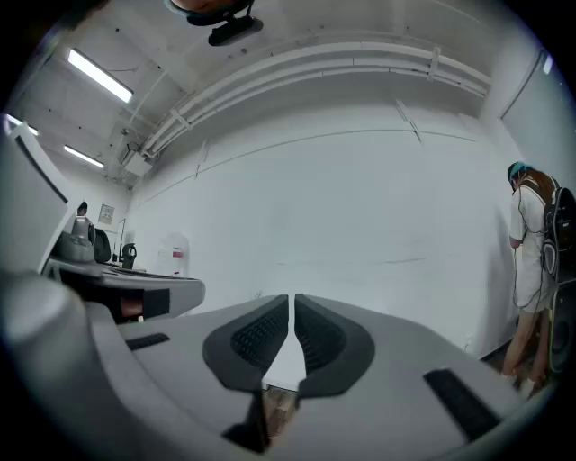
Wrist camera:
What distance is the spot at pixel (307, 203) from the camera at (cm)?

It's about 96.4 cm away.

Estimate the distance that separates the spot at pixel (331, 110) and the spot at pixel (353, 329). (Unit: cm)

Looks like 169.3 cm.

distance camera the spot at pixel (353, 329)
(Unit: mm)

The camera is 55 mm from the spot at pixel (353, 329).

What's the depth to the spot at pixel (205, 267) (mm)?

Looks like 1147 mm.

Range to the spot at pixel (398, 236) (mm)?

Roughly 730 mm from the viewpoint.

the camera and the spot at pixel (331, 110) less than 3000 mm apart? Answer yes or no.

Yes

